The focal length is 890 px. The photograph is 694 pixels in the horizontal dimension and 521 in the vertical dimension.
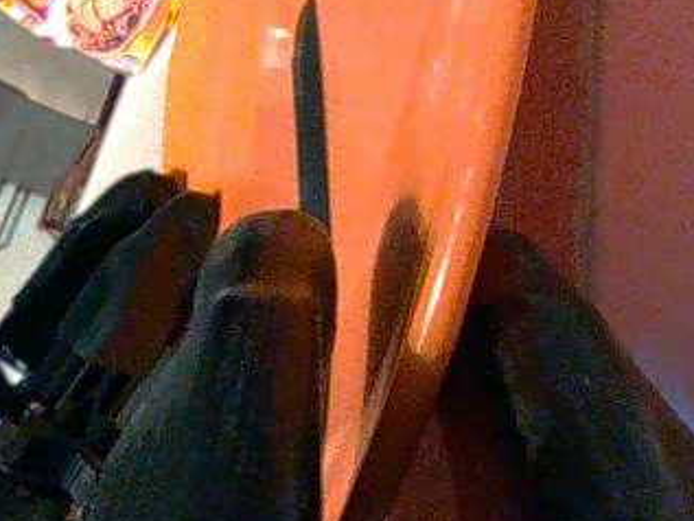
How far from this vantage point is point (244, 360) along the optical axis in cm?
6.7

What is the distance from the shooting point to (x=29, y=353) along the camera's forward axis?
9.95 inches

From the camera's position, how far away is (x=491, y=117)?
0.243ft

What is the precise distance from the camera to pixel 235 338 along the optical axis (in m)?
0.07

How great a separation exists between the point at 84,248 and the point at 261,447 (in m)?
0.21

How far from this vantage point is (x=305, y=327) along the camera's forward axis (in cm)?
7.1

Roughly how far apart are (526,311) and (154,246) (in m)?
0.18

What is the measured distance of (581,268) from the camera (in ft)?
0.41

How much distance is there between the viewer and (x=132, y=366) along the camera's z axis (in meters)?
0.24

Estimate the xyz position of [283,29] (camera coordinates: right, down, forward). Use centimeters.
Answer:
(-1.5, -5.4, 20.2)

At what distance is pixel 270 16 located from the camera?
0.21m

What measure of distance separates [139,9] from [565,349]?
0.52 m

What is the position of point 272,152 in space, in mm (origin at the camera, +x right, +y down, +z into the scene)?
(-17, -25, 203)

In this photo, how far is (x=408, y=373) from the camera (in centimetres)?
7.7

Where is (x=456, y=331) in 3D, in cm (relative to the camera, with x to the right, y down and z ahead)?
(0.9, 0.6, 7.7)
